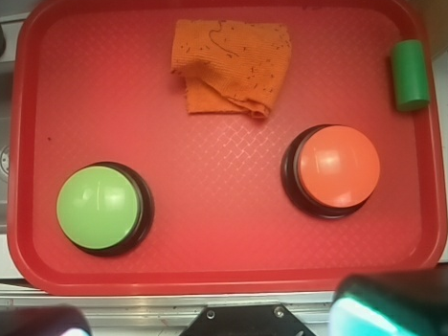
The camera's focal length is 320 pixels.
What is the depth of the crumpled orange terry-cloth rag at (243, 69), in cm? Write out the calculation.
Real size ≈ 10.0 cm
Endpoints: (171, 64), (286, 72)
Size in pixels = √((286 − 171)² + (72 − 64)²) = 115 px
Distance from the camera = focal length × real size ÷ size in pixels = 320 × 10.0 ÷ 115 = 27.8 cm
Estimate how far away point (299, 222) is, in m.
0.294
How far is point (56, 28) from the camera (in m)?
0.304
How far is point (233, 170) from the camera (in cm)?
29.6
